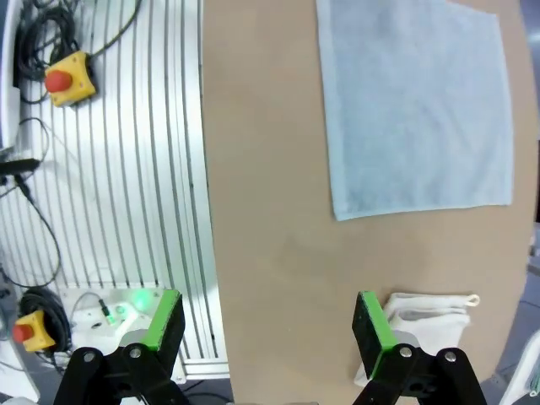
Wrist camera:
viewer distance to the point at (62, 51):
40.4 centimeters
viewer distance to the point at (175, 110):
47.8 centimeters
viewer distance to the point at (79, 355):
7.8 centimeters
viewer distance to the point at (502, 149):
40.3 centimeters
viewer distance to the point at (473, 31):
36.3 centimeters
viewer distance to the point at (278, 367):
43.9 centimeters
